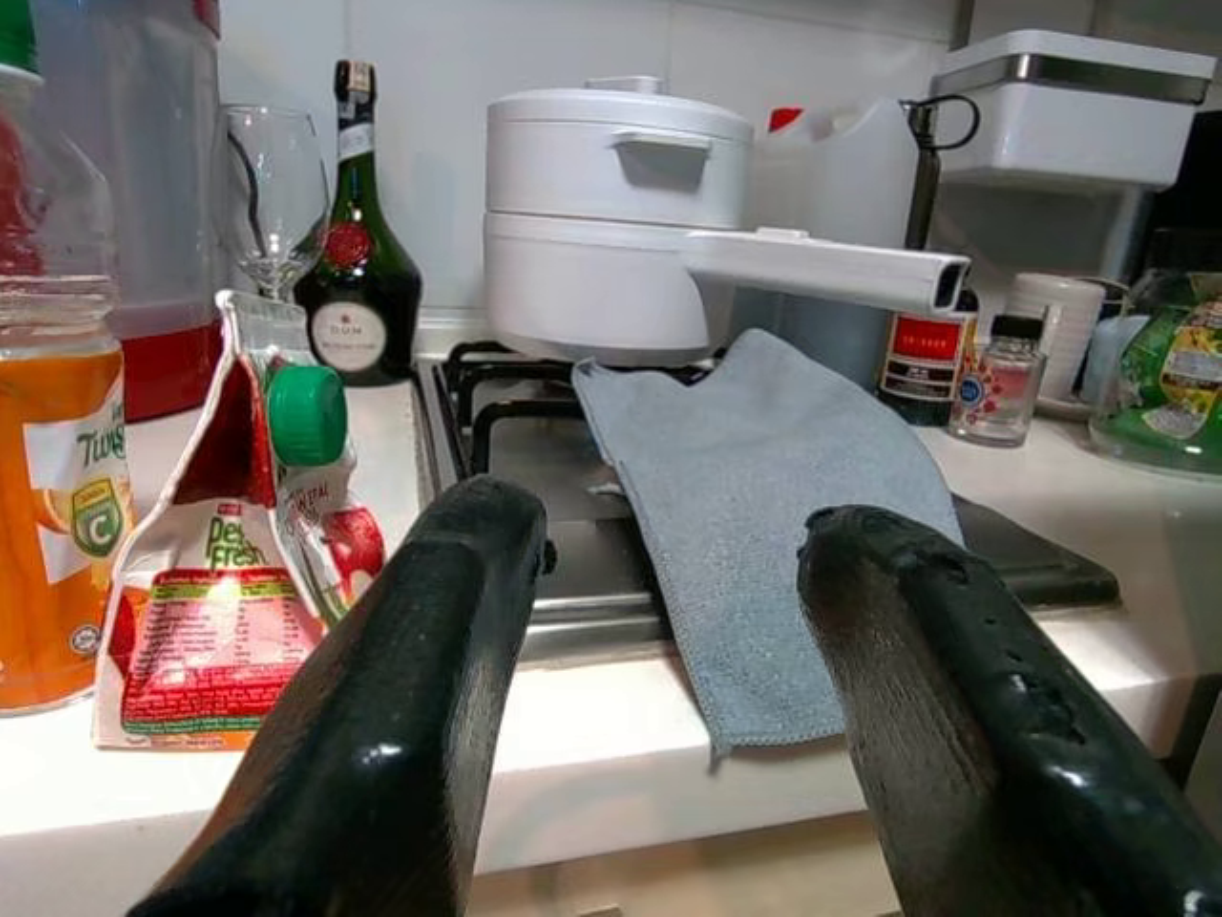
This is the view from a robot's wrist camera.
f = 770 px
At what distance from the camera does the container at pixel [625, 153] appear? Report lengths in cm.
Approximately 47.5 centimeters.
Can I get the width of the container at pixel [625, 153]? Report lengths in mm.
Looks like 80 millimeters.
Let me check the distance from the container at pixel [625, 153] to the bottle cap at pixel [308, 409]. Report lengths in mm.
I get 336 millimeters.
